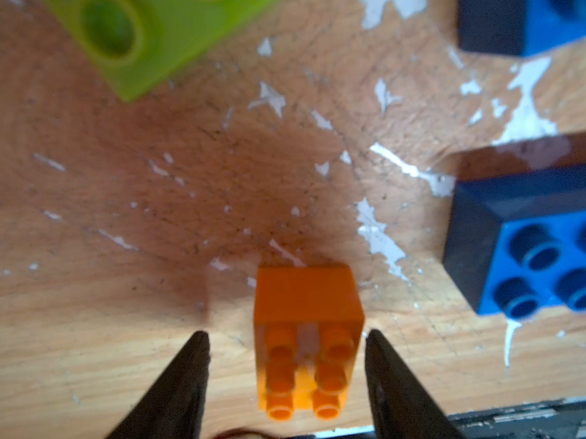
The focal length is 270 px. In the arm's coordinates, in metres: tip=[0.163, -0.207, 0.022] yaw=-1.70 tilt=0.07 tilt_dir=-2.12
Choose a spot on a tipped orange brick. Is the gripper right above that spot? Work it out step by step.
Tipped orange brick: at (307, 298)
Spot straight below the gripper: (284, 320)
Offset right in the image ≈ 0.006 m
Offset up in the image ≈ 0.025 m
Image right, in the arm's axes = (cos(yaw), sin(yaw)) = (cos(-1.70), sin(-1.70)) = (-0.129, -0.992)
Image up, in the arm's axes = (-sin(yaw), cos(yaw)) = (0.992, -0.129)
Move = offset right × image right + offset up × image up = 0.006 × (-0.129, -0.992) + 0.025 × (0.992, -0.129) = (0.024, -0.009) m
Goal = tip + move = (0.163, -0.207) + (0.024, -0.009) = (0.187, -0.216) m
Length of the move = √(0.024² + (-0.009)²) = 0.026 m
Lined up (within 0.02 m)? 0.026 ≥ 0.02, so no
